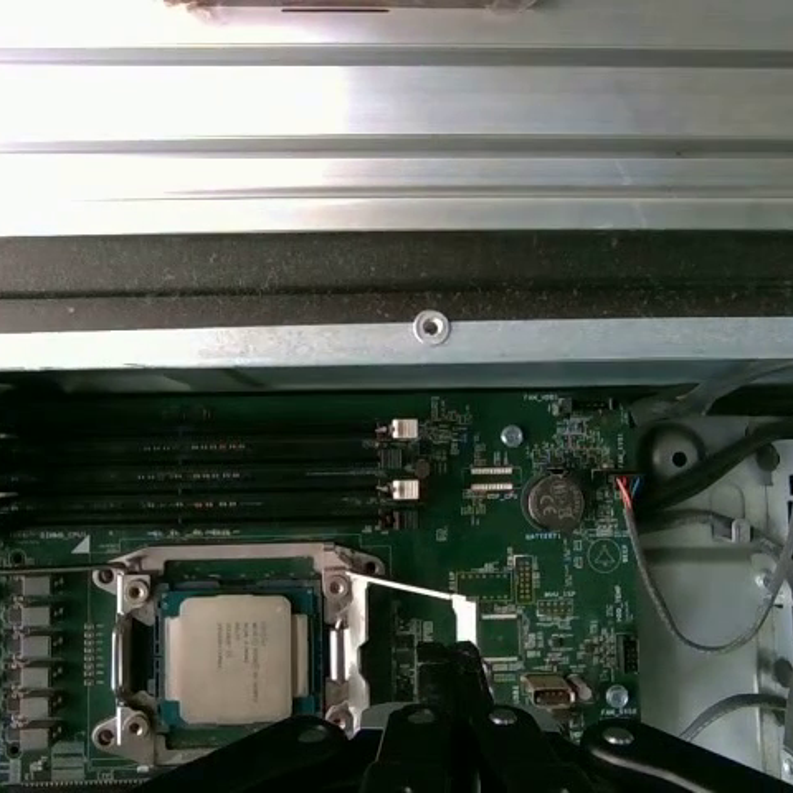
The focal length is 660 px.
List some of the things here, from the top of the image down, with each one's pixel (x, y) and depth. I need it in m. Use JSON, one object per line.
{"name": "gray cable", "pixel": [772, 702], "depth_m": 0.248}
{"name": "metal CPU socket bracket", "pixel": [131, 732], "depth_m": 0.222}

